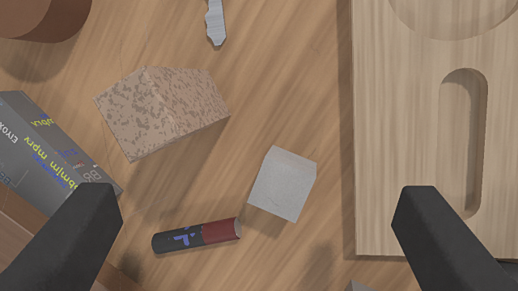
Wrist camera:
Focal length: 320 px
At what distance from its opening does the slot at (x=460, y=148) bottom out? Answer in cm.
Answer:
0.6
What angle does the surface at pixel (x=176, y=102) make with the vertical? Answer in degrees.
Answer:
0
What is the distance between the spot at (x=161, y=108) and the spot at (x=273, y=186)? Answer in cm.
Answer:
5.6
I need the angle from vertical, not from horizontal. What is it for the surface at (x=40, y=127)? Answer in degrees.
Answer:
0
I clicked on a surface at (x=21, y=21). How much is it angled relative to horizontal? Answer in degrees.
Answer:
0
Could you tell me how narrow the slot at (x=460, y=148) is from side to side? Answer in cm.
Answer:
1.7
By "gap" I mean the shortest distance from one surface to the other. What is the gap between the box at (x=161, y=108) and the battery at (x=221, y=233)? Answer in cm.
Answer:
4.2
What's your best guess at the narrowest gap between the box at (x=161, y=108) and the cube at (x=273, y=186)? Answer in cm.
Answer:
2.3
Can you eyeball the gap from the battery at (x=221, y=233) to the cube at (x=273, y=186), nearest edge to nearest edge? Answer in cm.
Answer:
1.8
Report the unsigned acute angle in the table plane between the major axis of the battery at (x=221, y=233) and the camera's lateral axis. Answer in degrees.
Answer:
16
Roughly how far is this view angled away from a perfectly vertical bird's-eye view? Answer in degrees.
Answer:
16
